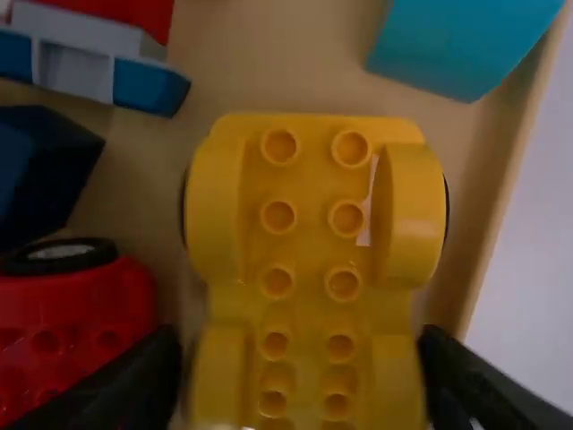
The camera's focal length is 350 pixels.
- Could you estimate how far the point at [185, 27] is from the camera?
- The point at [185, 27] is at a depth of 0.098 metres.
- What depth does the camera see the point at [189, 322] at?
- Relative to the camera, the point at [189, 322] sits at a depth of 0.112 metres.
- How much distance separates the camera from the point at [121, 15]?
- From the viewpoint of this photo, the point at [121, 15] is 0.083 metres away.
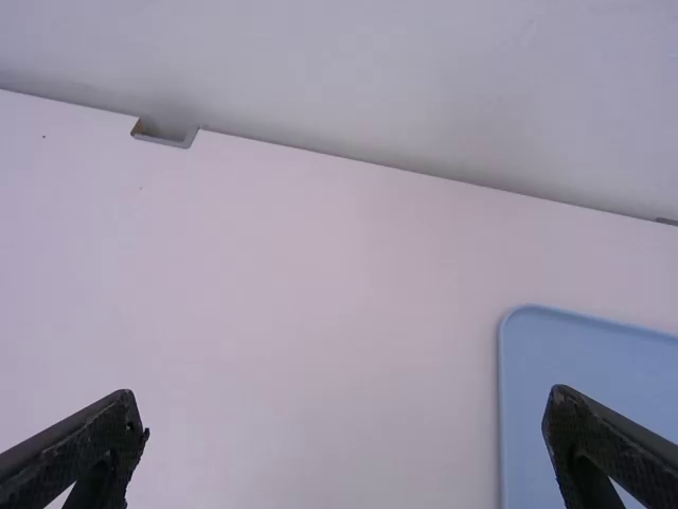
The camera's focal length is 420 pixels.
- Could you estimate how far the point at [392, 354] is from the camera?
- The point at [392, 354] is at a depth of 0.346 metres.
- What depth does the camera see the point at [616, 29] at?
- Relative to the camera, the point at [616, 29] sits at a depth of 0.319 metres.
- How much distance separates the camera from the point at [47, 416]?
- From the viewpoint of this photo, the point at [47, 416] is 0.294 metres away.
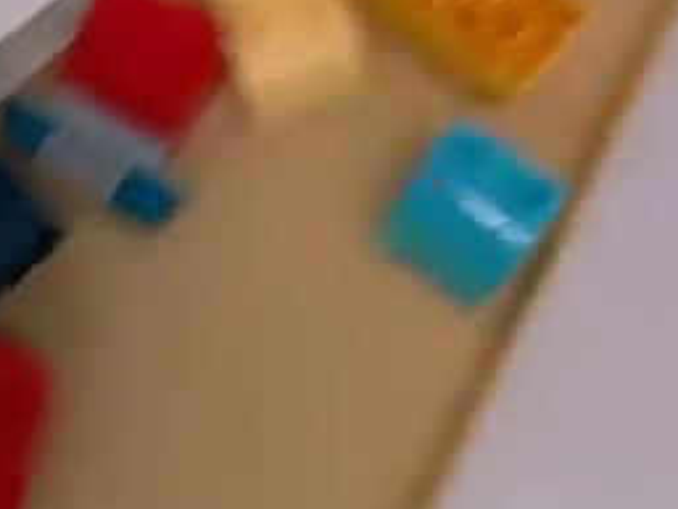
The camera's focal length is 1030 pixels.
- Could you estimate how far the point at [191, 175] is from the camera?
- The point at [191, 175] is at a depth of 0.270 metres.
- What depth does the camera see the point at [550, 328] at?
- Relative to the camera, the point at [550, 328] sits at a depth of 0.273 metres.
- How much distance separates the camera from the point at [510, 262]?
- From the viewpoint of this photo, the point at [510, 262] is 0.249 metres away.
